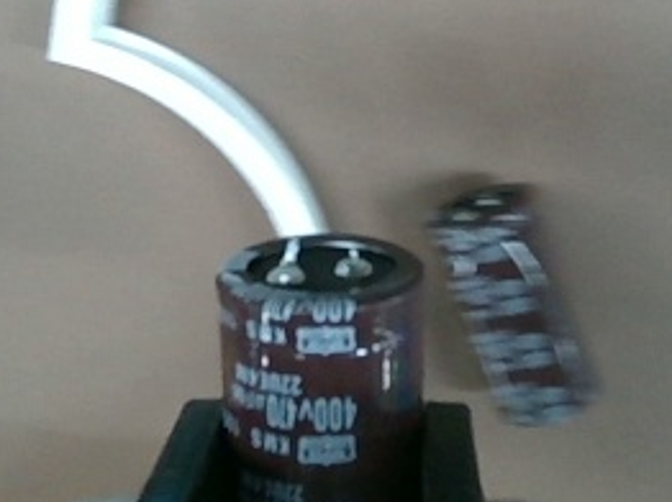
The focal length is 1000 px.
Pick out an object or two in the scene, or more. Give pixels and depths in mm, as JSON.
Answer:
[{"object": "capacitor", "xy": [319, 411], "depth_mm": 139}]

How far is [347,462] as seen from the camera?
0.14m

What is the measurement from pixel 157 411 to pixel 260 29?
0.12 m

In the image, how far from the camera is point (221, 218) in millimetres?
287

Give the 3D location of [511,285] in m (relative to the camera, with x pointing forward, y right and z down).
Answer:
(0.264, 0.046, 0.009)

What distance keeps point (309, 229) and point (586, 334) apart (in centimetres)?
9.2

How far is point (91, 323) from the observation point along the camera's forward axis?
0.30m

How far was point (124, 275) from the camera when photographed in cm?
29.3

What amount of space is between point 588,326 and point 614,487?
54mm

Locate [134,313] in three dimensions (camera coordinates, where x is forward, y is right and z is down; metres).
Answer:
(0.297, -0.058, 0.017)

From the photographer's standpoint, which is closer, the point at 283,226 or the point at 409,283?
the point at 409,283

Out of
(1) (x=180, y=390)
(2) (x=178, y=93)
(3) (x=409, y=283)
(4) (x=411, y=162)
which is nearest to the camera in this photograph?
(3) (x=409, y=283)

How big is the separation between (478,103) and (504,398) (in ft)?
0.27

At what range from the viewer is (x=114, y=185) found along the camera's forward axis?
28.5 cm

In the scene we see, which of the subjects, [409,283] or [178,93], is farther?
[178,93]

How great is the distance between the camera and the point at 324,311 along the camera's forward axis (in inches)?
5.34

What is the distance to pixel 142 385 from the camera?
0.998 feet

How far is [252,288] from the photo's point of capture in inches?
5.63
